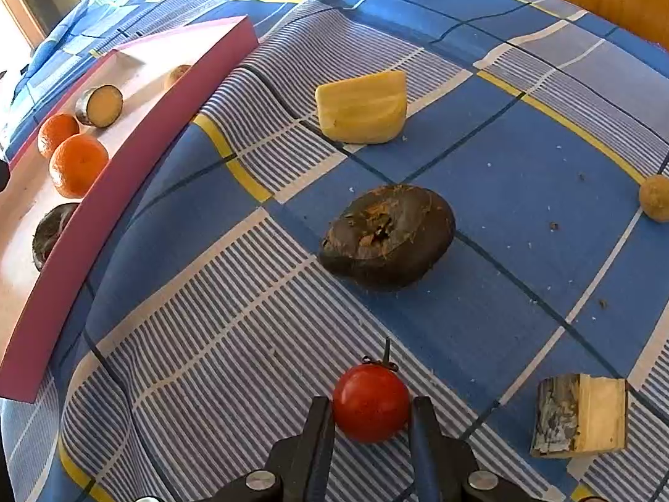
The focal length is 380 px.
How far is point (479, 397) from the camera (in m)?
0.131
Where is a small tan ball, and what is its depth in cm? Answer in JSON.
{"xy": [658, 197], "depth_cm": 14.3}
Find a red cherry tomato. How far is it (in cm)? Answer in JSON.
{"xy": [371, 411], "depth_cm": 11.2}
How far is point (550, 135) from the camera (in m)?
0.178
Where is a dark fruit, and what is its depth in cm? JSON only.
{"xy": [388, 237], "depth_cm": 12.7}
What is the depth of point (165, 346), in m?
0.145
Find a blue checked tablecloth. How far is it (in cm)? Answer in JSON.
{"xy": [564, 135], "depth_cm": 17.7}
